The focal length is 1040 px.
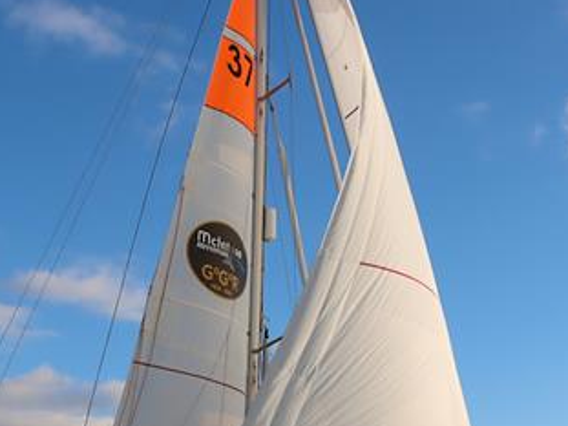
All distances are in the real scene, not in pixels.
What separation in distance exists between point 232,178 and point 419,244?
4651mm

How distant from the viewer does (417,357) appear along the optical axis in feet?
70.3

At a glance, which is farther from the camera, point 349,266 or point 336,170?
point 336,170

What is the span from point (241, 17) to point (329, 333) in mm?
9215

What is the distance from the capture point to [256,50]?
2540 cm

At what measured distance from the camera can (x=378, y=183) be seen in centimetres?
2263

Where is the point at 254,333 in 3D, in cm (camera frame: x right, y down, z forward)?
(-66, 271, 2311)

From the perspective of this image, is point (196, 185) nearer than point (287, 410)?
No

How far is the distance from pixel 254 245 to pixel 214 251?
37.1 inches

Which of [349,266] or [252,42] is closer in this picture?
[349,266]

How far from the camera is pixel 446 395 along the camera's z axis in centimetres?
2179

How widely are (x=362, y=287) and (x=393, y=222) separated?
1.95 metres

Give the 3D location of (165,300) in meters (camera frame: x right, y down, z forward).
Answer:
(-2.67, 1.98, 23.16)

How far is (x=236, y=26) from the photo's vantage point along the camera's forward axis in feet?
84.4

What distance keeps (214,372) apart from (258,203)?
4.04 metres

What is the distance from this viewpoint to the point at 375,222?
22.1m

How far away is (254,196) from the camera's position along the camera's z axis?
24083 millimetres

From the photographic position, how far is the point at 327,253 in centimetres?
2117

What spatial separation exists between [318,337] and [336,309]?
72 cm

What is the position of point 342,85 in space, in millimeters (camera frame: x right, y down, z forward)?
(1356, -2978, 24567)

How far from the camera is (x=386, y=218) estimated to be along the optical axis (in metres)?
22.4
